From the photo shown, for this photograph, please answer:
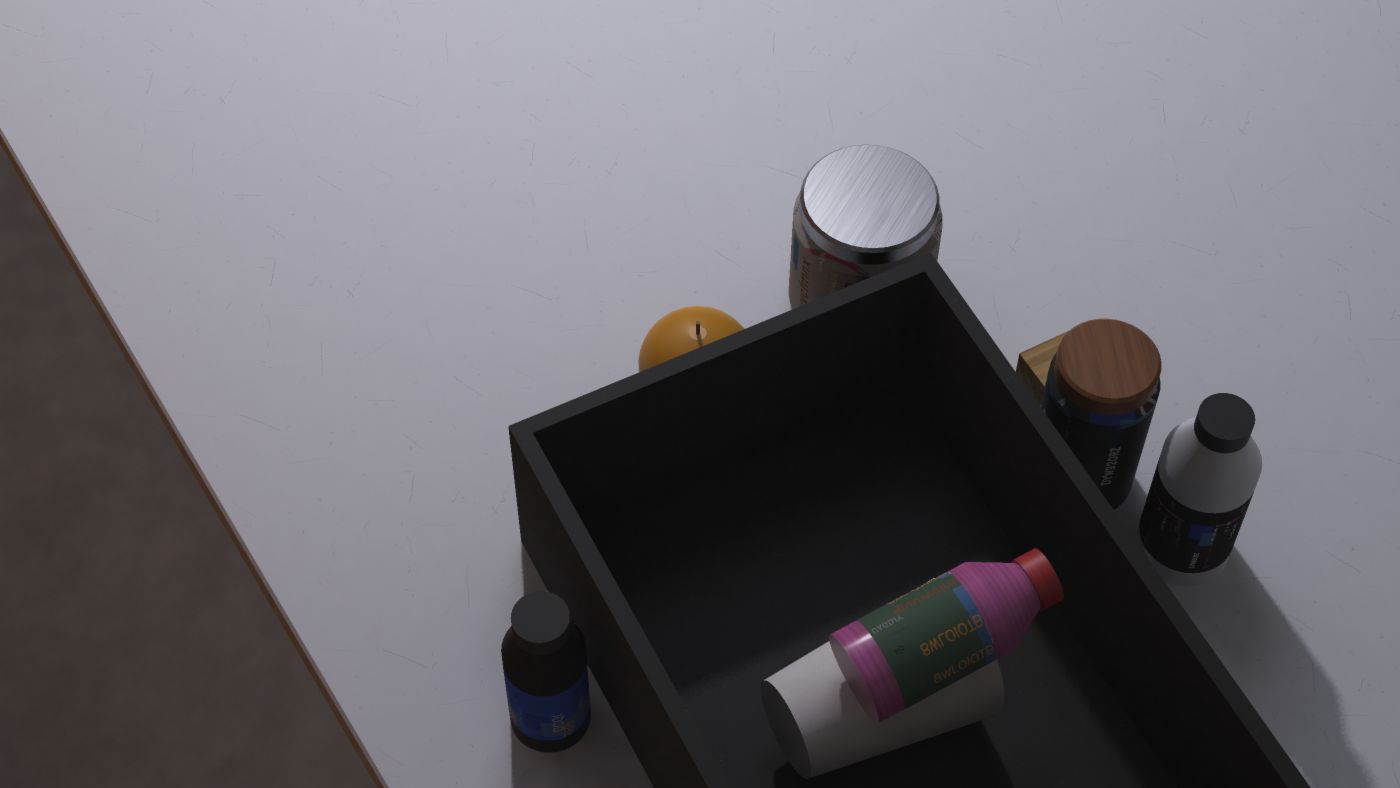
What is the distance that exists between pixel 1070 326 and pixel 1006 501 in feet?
0.52

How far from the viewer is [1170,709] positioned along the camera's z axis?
1225 mm

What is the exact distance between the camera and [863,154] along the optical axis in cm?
138.0

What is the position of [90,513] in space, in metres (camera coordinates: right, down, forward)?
(-0.548, 0.107, 2.102)

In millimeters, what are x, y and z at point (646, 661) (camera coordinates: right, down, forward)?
(-27, 133, 1167)

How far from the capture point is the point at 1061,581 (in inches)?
51.00

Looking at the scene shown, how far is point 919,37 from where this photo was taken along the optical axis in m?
1.57

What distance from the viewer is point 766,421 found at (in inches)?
53.21

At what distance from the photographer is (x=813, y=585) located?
132.6 cm

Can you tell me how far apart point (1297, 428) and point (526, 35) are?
56.7 cm

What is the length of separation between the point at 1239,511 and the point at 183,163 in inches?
27.51

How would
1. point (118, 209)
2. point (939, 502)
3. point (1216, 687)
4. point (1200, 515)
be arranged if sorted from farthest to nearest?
point (118, 209) > point (939, 502) > point (1200, 515) > point (1216, 687)

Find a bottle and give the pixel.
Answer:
(942, 631)

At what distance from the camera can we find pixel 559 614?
3.905 feet

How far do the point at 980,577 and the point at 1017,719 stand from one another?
0.444 ft

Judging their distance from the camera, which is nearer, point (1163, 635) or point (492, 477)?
point (1163, 635)

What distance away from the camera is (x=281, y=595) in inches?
52.12

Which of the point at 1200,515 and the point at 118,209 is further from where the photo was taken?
the point at 118,209
